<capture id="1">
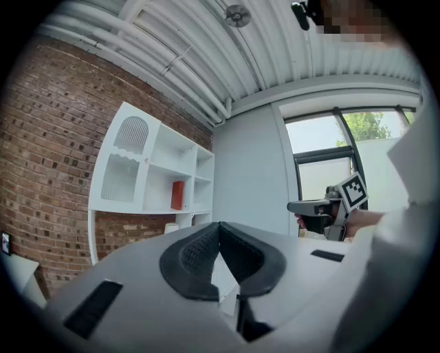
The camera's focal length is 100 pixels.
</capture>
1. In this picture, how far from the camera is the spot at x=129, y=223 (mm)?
approximately 632 mm
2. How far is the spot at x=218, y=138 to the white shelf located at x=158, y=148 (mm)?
approximately 1057 mm
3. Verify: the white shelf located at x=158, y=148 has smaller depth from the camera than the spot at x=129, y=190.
no
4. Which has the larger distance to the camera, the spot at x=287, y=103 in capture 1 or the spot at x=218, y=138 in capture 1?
the spot at x=218, y=138 in capture 1
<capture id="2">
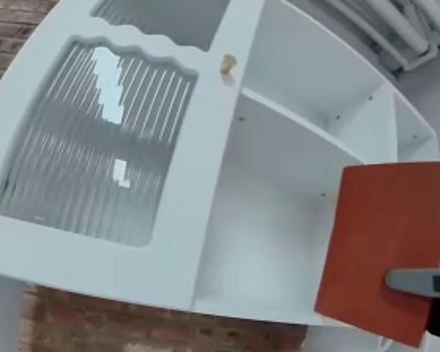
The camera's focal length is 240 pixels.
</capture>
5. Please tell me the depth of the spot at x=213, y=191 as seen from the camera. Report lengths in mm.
approximately 288 mm
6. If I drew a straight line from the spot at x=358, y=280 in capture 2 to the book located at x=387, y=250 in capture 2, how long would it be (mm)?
approximately 61 mm
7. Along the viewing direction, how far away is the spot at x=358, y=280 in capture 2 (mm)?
approximately 285 mm
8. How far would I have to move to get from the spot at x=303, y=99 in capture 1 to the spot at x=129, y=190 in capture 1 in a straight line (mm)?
approximately 2088 mm
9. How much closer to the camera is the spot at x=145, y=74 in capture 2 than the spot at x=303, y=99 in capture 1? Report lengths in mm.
677 mm
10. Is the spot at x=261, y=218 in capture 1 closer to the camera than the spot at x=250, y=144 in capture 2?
no
